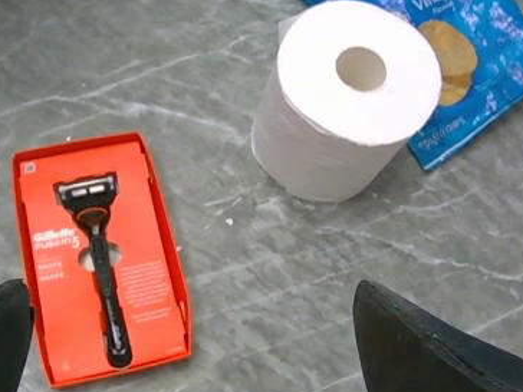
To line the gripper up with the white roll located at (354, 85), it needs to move 4 inches right.
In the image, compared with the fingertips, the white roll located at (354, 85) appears higher.
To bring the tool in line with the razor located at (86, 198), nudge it left.
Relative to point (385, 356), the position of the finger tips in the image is higher.
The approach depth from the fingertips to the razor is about 8 inches.
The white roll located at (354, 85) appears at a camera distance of 15 inches.
